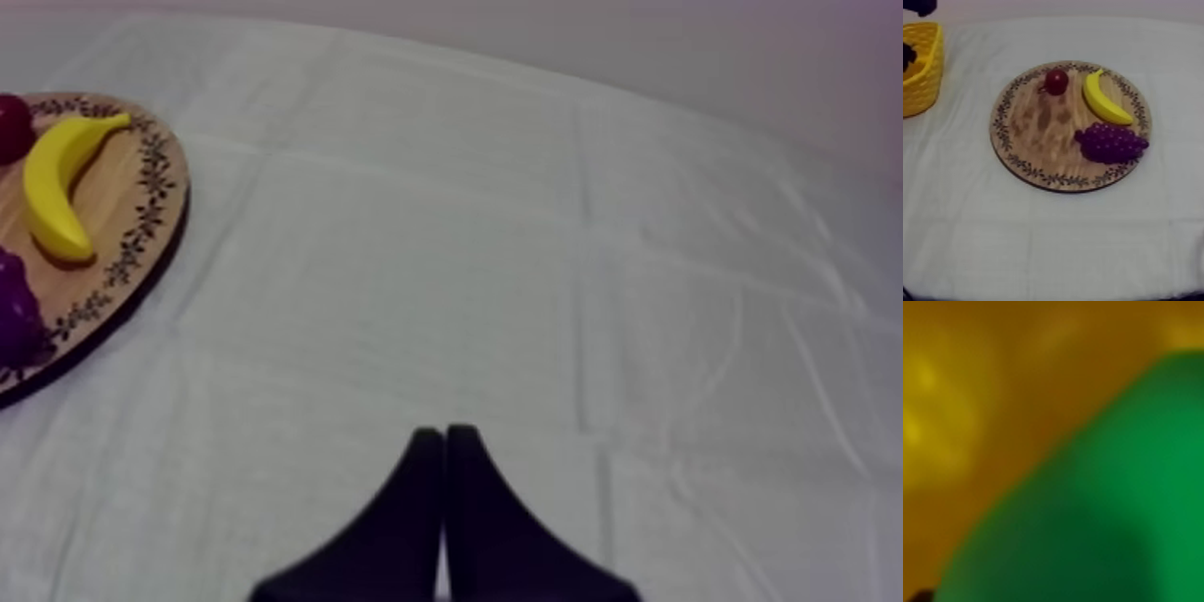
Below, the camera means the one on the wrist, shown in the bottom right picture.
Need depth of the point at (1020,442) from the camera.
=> Around 22.7 centimetres.
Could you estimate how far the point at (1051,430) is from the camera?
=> It's 22.8 centimetres away.
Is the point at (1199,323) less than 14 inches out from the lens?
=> Yes
